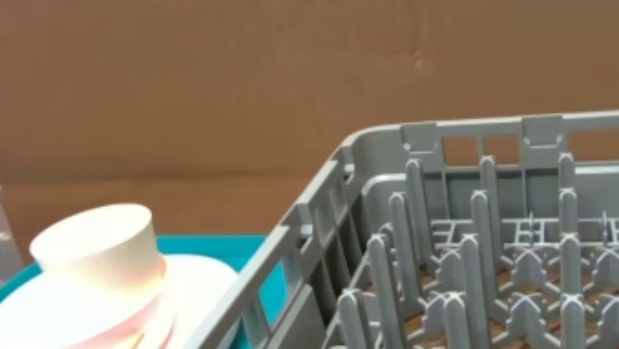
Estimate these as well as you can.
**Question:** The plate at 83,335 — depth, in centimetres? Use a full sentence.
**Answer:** The depth of the plate at 83,335 is 38.0cm.

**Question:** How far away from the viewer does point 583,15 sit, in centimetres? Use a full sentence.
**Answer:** Point 583,15 lies at roughly 51.1cm from the camera.

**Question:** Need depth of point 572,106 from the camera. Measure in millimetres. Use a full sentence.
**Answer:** The distance from the camera to point 572,106 is 547mm.

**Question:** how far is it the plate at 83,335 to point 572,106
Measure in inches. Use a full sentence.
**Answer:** Measured point to point, the plate at 83,335 and point 572,106 are 18.0in apart.

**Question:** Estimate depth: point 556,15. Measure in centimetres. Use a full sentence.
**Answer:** Looking through the camera, point 556,15 is about 52.0cm away.

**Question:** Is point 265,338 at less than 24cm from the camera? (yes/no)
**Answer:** no

